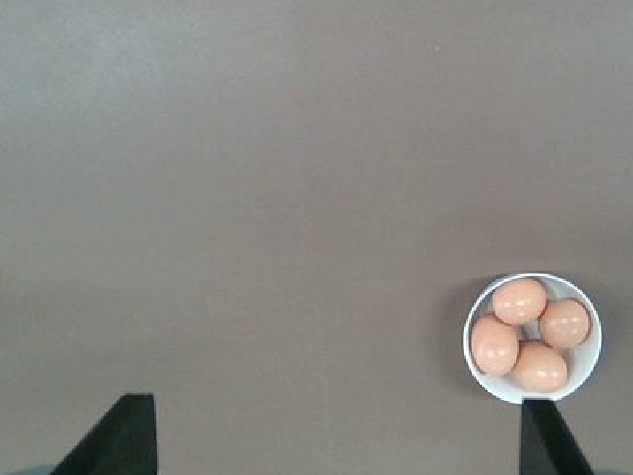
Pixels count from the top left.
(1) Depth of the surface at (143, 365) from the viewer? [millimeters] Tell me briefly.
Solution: The surface at (143, 365) is at a depth of 624 mm.
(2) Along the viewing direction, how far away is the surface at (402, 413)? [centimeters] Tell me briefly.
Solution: The surface at (402, 413) sits 60 cm from the camera.
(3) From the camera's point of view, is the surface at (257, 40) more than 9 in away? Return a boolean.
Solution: True
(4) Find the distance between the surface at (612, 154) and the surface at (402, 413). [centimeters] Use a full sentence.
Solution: From the surface at (612, 154) to the surface at (402, 413) it is 31 cm.
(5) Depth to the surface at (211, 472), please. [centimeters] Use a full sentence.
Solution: The distance between the lens and the surface at (211, 472) is 64 cm.
